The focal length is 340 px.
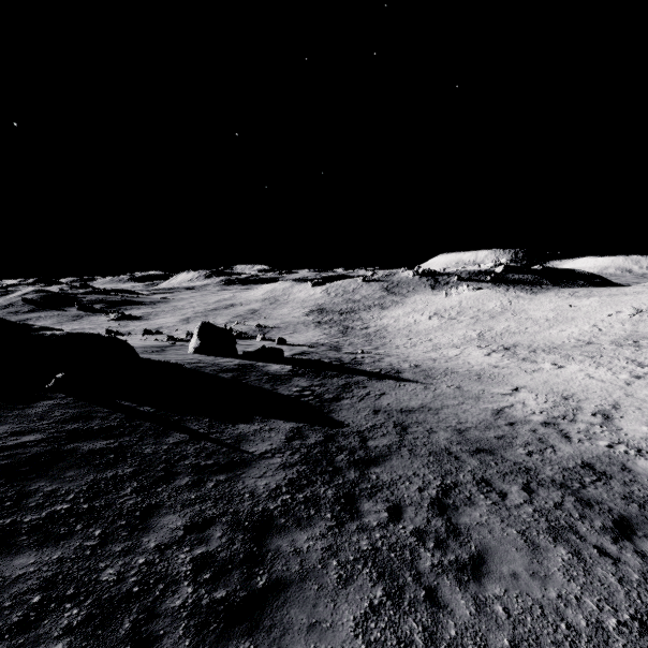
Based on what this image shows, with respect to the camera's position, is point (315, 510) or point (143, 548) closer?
point (143, 548)

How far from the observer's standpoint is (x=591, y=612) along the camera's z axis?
5.42 metres

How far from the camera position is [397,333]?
2227 inches

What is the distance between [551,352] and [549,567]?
1159 inches

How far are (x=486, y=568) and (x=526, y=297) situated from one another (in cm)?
6835

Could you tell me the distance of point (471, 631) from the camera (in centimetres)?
486

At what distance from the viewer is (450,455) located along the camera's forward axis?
11.0 meters

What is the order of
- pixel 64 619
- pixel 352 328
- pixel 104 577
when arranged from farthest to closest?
pixel 352 328 > pixel 104 577 > pixel 64 619

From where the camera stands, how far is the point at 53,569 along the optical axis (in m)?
4.82

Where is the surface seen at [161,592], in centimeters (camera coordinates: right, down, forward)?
(-229, 380, 475)

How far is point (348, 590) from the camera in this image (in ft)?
17.4

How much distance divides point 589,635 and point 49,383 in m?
16.2

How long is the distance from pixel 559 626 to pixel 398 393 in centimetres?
1327

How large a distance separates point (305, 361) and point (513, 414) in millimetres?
14872

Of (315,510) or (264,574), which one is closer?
(264,574)

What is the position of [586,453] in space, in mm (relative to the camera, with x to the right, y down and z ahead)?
(8934, 4432, 11703)

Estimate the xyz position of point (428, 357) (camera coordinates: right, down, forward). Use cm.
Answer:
(990, 328, 3254)

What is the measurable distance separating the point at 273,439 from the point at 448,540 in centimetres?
570

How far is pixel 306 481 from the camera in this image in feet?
27.8

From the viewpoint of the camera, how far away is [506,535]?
715cm

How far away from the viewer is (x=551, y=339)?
3718cm

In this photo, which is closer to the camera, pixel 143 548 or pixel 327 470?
pixel 143 548

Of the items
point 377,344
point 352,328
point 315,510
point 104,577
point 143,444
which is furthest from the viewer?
point 352,328
